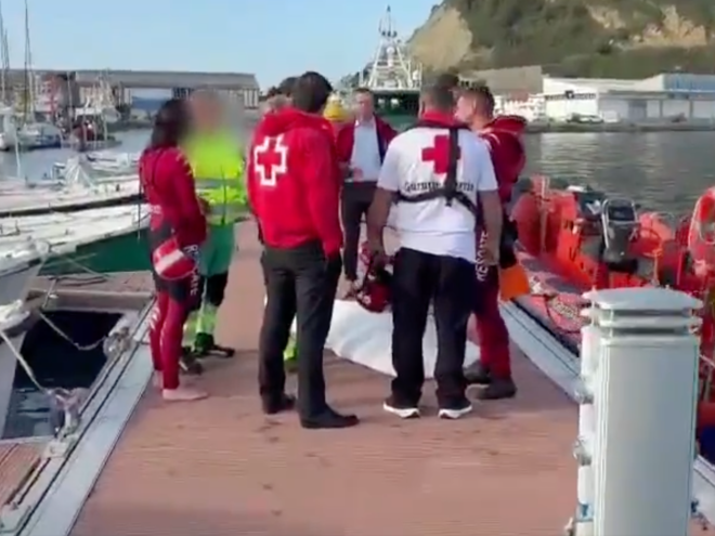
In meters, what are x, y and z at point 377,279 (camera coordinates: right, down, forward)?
(0.12, 0.07, 6.83)

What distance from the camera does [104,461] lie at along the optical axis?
5.28m

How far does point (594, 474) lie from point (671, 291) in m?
0.59

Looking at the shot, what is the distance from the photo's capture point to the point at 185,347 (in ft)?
23.4

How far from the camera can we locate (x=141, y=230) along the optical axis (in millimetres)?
14940

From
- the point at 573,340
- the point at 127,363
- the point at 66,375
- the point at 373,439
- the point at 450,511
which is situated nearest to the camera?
the point at 450,511

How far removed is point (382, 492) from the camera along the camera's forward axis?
15.9 feet

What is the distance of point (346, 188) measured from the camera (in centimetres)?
802

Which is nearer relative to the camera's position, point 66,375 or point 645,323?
point 645,323

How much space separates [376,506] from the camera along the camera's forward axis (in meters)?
4.70

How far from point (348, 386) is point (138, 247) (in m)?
9.38

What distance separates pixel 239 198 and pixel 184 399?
4.51 ft

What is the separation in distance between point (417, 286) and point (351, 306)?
1821 mm

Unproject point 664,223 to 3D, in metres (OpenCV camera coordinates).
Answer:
(3.16, -0.46, 11.96)

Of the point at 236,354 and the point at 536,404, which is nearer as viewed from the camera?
the point at 536,404

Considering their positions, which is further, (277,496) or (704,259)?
(704,259)

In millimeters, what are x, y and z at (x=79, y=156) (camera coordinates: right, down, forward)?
(-5980, -2401, 24909)

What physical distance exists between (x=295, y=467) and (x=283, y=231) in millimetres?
1122

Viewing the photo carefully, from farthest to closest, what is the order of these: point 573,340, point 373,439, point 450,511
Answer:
point 573,340 → point 373,439 → point 450,511

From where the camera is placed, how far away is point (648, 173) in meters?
49.2

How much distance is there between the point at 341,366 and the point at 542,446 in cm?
184

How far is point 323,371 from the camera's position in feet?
21.2

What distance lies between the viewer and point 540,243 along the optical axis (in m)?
14.4
